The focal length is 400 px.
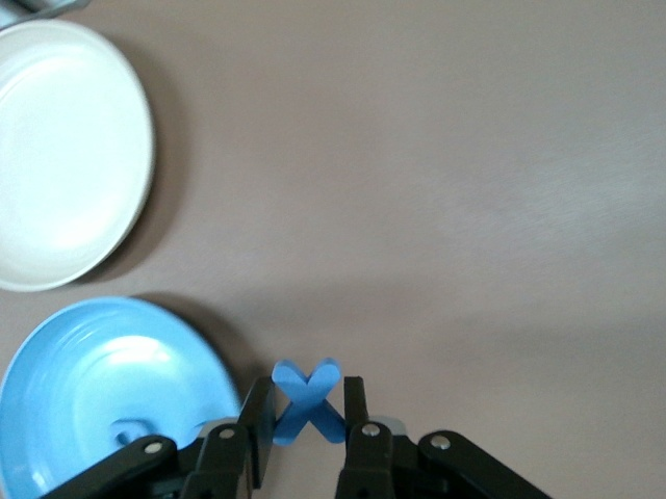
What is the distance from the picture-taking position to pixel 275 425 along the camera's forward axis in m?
0.143

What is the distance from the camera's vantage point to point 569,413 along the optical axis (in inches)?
9.39

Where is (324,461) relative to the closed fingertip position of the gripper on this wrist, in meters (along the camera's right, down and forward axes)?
(0.003, 0.081, 0.105)

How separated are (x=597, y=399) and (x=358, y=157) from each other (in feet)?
0.681

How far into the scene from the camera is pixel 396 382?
10.22 inches

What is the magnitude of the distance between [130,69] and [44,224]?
0.139 metres

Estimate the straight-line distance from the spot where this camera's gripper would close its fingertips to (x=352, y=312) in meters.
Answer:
0.107

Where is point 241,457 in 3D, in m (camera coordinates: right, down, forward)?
(-0.024, 0.054, 0.105)

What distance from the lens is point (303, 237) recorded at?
274 mm

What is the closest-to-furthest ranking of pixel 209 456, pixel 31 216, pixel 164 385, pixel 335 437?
pixel 209 456 → pixel 335 437 → pixel 164 385 → pixel 31 216

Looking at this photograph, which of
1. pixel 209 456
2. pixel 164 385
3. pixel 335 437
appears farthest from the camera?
pixel 164 385

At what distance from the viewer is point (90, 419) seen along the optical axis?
0.301m

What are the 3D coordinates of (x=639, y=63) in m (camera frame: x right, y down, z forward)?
(0.178, -0.110, 0.234)

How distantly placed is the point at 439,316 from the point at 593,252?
0.322ft

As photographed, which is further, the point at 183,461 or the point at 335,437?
the point at 335,437

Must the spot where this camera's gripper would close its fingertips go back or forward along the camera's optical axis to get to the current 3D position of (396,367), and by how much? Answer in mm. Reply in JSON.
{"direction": "forward", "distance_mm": 96}

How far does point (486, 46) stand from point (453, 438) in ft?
0.783

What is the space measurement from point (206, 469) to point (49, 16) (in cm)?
38.8

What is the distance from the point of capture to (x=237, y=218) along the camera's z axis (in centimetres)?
28.4

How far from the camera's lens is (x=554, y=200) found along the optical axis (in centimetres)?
24.2

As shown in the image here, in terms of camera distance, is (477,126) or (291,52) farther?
(291,52)

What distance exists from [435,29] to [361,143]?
0.285ft

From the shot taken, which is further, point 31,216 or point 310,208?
point 31,216

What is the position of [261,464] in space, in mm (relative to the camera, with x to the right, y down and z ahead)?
(-24, 68, 128)

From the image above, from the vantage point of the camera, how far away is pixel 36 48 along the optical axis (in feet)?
1.043

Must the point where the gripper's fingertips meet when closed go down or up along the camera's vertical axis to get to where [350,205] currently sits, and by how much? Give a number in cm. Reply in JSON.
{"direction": "up", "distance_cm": 9.0}

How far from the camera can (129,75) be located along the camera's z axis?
294 mm
